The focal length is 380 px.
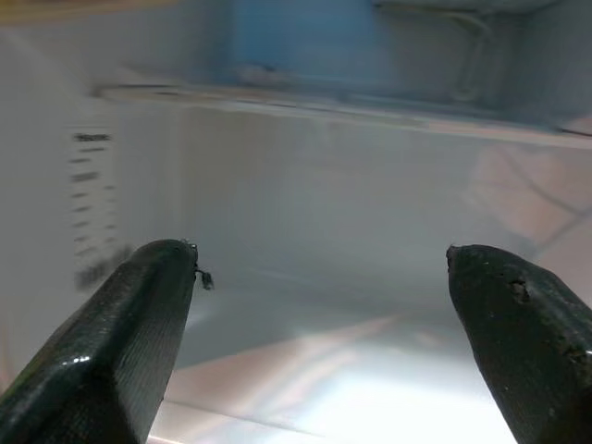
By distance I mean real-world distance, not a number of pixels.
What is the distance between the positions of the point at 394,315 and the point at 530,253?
0.131 m

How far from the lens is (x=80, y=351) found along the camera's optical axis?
0.057 meters

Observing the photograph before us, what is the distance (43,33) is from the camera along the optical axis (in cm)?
20.5

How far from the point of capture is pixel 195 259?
10.0cm

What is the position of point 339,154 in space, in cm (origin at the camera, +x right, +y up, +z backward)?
(4.1, 5.6, -34.4)

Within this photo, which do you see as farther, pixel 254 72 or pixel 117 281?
pixel 254 72

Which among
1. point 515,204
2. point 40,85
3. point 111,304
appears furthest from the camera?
point 515,204

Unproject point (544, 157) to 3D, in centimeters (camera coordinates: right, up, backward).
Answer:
(19.5, 4.5, -29.1)

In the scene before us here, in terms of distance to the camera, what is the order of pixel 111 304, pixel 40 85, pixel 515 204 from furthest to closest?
pixel 515 204
pixel 40 85
pixel 111 304

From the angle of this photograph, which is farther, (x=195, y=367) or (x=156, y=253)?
(x=195, y=367)

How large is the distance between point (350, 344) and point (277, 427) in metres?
0.105

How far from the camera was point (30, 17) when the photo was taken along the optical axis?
196mm

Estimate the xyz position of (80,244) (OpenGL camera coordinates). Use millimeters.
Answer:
(-147, -20, -256)

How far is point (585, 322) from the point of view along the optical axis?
6.1 centimetres

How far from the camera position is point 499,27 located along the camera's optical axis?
15.75 inches

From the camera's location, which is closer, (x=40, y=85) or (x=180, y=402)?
(x=40, y=85)

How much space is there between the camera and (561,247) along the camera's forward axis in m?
0.287

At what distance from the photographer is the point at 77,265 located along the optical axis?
0.256 metres

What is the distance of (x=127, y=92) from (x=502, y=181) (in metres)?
0.311

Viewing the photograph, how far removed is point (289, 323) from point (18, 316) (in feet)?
0.666

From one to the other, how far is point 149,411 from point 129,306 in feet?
0.074

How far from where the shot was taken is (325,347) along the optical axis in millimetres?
316

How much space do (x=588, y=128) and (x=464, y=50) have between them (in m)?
0.189
